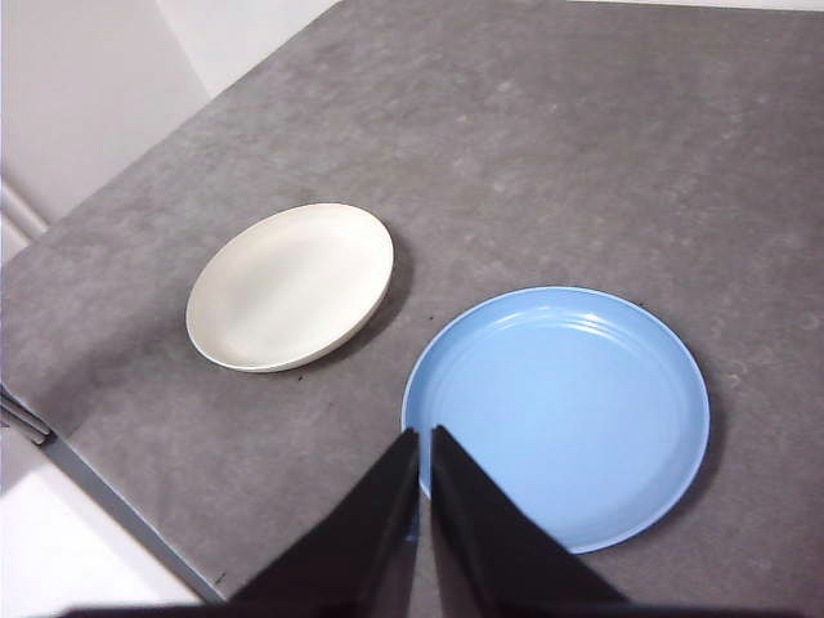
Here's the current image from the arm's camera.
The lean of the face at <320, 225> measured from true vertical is 59 degrees.
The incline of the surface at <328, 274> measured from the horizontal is 3 degrees.
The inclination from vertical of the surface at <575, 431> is 88 degrees.
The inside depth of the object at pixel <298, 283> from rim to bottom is 23 mm.
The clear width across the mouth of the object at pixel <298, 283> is 188 mm.
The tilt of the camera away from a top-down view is 42 degrees.
